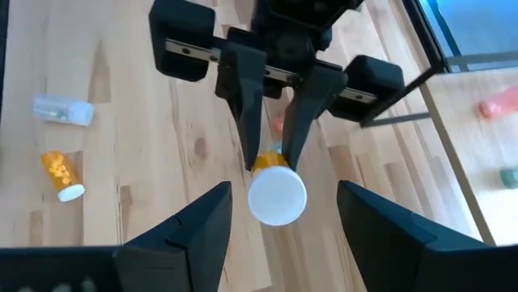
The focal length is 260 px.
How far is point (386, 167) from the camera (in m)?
0.432
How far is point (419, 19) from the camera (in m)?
0.545
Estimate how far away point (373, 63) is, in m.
0.209
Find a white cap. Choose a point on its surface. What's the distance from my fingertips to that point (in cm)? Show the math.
Where the fingertips would meet: at (289, 191), depth ≈ 10.9 cm
White cap: at (278, 195), depth ≈ 11.7 cm
Forward = object depth - fingertip depth = 11.7 - 10.9 = 0.8 cm
Right of the fingertips ≈ -0.4 cm
Down from the fingertips ≈ 0.3 cm
Distance = √(forward² + right² + down²) = √(0.8² + (-0.4)² + 0.3²) = 0.9 cm
